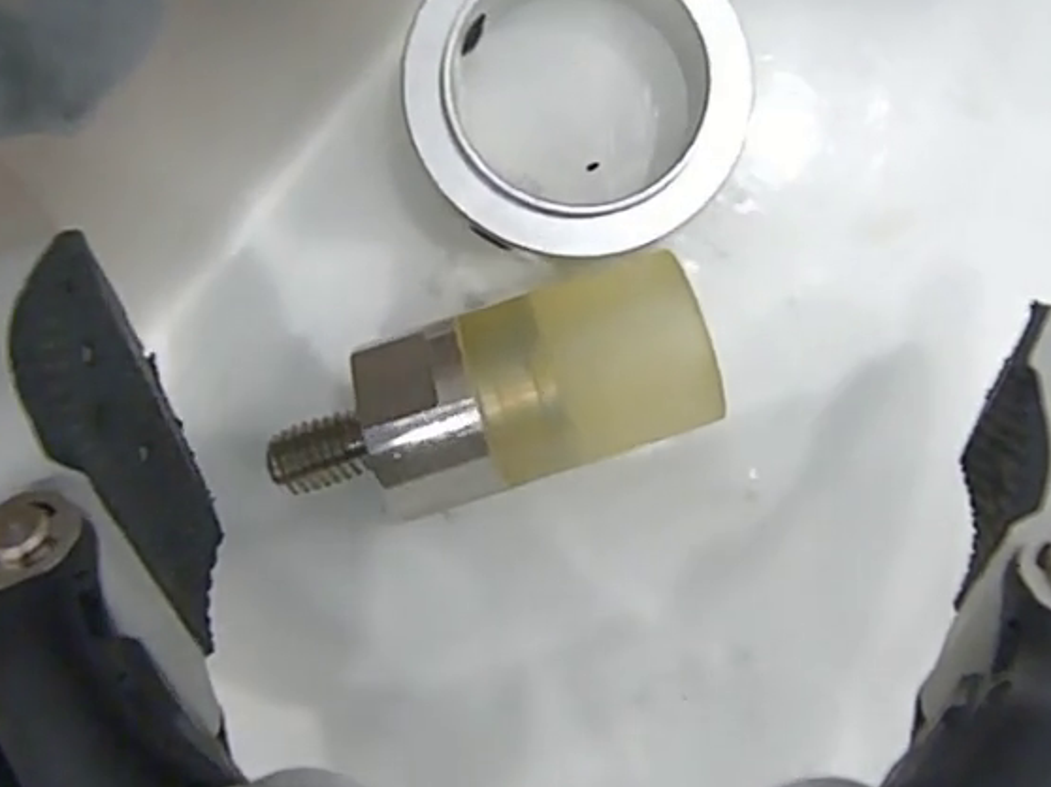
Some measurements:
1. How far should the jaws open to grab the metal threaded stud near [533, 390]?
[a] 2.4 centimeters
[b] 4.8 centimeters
[a] 2.4 centimeters
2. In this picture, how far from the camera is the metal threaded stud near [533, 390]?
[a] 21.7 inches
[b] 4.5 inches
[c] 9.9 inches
[b] 4.5 inches
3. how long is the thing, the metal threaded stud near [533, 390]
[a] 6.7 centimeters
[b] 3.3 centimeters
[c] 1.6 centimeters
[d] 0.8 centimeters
[a] 6.7 centimeters
